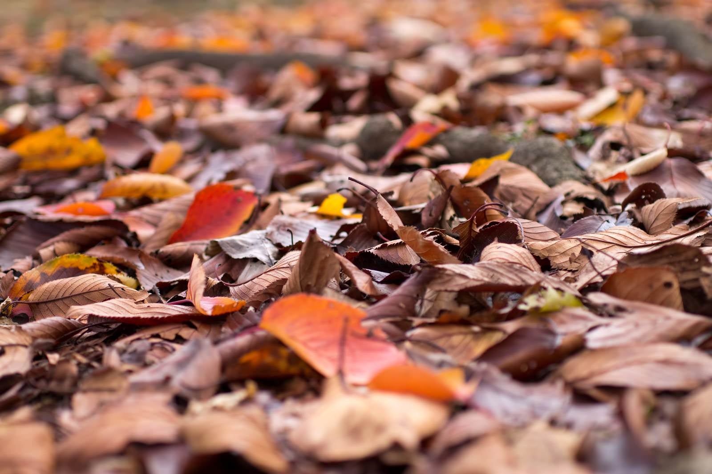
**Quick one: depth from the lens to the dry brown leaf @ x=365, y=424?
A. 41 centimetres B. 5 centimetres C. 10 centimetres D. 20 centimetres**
A

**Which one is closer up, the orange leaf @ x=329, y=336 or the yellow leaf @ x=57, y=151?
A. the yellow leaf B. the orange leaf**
B

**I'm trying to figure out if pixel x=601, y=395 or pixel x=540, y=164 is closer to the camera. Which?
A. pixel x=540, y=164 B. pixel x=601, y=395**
B

